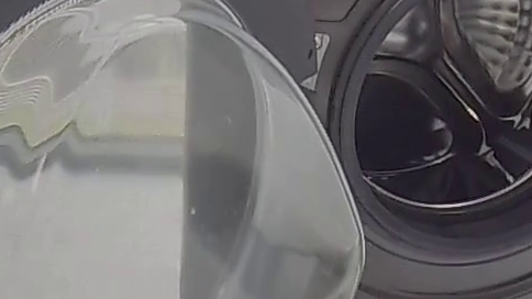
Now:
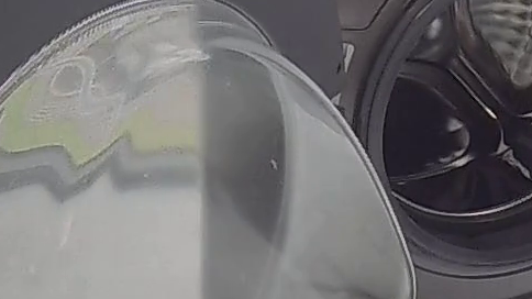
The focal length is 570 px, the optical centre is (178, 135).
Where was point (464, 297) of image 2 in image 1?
[435, 283]
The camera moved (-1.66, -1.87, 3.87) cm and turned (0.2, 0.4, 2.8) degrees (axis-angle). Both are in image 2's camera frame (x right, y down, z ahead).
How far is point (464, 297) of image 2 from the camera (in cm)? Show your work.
Same point in image 1: (435, 283)
Lens distortion: too large to triangulate
Estimated depth ~ 53.7 cm
